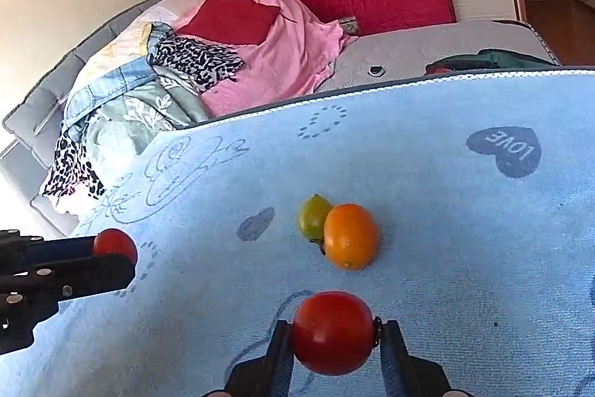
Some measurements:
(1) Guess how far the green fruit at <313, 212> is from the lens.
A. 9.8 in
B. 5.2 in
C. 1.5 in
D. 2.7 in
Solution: A. 9.8 in
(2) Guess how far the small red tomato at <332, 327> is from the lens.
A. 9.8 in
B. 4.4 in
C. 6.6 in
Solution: B. 4.4 in
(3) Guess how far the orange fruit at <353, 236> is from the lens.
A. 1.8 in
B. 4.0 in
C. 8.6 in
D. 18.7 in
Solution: C. 8.6 in
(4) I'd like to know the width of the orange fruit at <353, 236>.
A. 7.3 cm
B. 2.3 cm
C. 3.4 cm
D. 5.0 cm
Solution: C. 3.4 cm
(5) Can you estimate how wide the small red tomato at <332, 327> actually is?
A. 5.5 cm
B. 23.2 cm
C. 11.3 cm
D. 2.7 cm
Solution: D. 2.7 cm
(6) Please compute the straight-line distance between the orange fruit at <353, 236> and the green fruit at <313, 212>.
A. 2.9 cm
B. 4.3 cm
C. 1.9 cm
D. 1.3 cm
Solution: B. 4.3 cm
